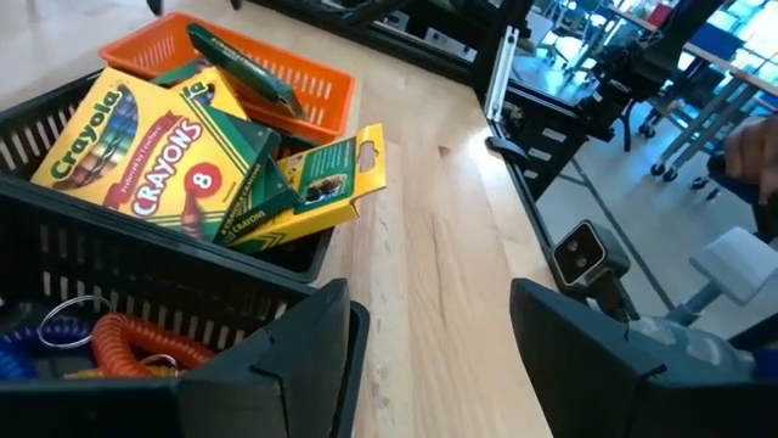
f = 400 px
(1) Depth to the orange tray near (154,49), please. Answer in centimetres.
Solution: About 26.9 centimetres.
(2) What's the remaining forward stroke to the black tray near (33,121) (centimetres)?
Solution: About 9.4 centimetres.
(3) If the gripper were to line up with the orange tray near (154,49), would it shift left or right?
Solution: Left.
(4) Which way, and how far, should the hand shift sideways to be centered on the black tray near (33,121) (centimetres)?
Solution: Left: 18.1 centimetres.
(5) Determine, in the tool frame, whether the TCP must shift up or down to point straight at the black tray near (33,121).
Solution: Up.
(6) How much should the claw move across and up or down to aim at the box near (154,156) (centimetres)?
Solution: Left: 12.6 centimetres, up: 2.1 centimetres.
